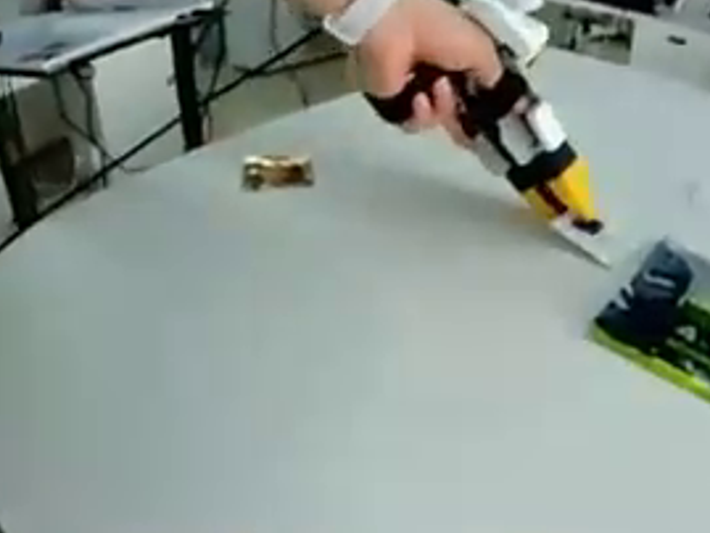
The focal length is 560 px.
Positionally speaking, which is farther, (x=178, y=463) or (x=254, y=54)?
(x=254, y=54)

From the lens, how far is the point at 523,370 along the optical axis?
0.284 metres

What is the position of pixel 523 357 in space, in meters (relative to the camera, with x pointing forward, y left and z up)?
(0.291, -0.092, -0.049)

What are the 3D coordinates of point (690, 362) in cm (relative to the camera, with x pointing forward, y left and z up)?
(27.6, -19.2, -5.2)

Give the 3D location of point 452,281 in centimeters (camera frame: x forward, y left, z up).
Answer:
(35.3, -6.2, -0.9)

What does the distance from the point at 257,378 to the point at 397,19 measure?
0.218m

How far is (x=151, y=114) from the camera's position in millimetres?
1862

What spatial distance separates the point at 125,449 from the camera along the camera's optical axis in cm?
24.1

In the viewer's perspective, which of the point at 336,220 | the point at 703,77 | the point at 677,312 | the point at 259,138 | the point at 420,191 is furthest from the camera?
the point at 703,77

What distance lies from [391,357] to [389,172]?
0.240 metres

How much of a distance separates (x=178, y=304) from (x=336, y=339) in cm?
10.6

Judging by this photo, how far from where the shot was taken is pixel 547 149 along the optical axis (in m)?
0.361

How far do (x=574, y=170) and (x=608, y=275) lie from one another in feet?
0.256

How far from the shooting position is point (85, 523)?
20.6 cm

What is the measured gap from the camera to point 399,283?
0.351 m

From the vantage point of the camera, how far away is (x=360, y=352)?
0.979ft

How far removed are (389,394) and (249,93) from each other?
10.665 feet

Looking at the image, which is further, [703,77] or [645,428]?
[703,77]

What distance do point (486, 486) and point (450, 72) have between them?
0.852 feet

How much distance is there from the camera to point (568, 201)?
1.241ft

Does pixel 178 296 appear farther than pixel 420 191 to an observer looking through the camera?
No

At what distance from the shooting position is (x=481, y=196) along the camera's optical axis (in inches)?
17.89

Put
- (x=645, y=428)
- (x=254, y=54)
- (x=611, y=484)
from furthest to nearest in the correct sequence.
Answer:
(x=254, y=54)
(x=645, y=428)
(x=611, y=484)
